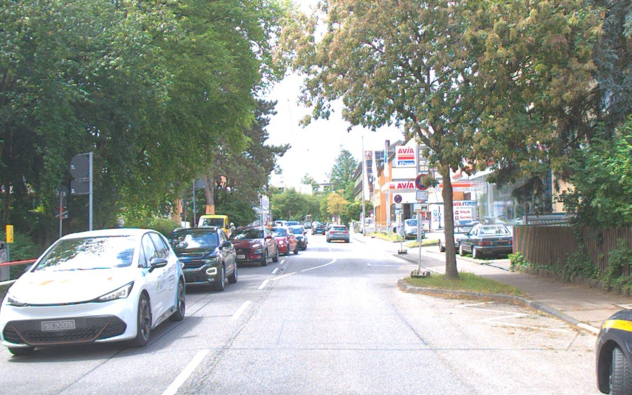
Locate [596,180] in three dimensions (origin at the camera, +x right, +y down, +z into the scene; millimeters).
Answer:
(5524, -320, 14447)

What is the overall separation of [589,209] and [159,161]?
854 inches

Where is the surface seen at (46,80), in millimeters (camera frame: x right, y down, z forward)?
(-7115, -2935, 19832)

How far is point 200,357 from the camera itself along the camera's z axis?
27.2 ft

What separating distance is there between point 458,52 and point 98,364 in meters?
10.1

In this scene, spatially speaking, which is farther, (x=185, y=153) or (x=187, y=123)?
(x=185, y=153)

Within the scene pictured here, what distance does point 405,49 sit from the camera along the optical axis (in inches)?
653

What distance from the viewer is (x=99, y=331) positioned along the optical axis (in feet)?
30.1

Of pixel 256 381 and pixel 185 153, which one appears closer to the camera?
pixel 256 381

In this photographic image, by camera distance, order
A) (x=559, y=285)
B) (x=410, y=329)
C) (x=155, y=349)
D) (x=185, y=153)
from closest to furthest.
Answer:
(x=155, y=349) → (x=410, y=329) → (x=559, y=285) → (x=185, y=153)

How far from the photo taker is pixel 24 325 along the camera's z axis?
9301 mm

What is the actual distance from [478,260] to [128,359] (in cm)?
2106

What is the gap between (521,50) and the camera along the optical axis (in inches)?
586

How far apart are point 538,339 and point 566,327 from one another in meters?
1.41

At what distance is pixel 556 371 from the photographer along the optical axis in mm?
7759

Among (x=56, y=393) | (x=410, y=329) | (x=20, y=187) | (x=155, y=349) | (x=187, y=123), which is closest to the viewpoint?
(x=56, y=393)

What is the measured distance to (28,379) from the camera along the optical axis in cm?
776

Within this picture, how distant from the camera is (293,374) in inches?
292

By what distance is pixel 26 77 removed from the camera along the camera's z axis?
69.8ft

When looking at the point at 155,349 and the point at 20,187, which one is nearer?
the point at 155,349

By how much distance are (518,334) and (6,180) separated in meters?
17.1

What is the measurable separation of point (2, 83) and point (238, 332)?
17.1 m

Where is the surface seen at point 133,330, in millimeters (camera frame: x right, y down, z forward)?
(-2313, 1602, 9385)
